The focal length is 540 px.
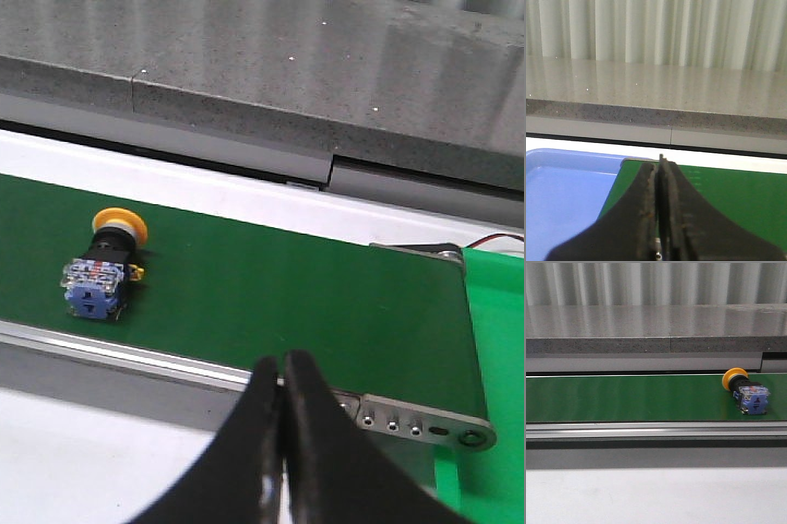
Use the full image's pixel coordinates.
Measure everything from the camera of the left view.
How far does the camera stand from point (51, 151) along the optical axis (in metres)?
0.625

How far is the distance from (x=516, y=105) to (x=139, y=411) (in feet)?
1.866

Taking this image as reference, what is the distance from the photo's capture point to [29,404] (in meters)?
0.377

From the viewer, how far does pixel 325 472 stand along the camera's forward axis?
0.071m

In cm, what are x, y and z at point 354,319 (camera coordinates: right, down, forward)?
(6.4, 4.0, 37.2)

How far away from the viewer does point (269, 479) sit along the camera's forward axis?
0.234 feet

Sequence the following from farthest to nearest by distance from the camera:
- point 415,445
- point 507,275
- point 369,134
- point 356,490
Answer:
point 369,134 → point 507,275 → point 415,445 → point 356,490

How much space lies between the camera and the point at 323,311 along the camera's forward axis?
0.375 meters

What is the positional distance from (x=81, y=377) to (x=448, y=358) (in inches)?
10.13

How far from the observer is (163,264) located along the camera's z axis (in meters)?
0.393

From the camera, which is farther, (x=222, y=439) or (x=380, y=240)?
(x=380, y=240)

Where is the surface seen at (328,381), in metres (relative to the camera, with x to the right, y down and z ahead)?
(0.041, 0.073, 0.329)

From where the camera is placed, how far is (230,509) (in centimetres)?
6.3

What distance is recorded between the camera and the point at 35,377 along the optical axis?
393 mm

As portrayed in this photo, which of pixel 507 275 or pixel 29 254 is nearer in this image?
pixel 29 254

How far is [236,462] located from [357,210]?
1.803ft

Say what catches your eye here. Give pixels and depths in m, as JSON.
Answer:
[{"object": "button", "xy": [107, 267], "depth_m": 0.343}]

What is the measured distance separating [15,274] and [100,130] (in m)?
0.304
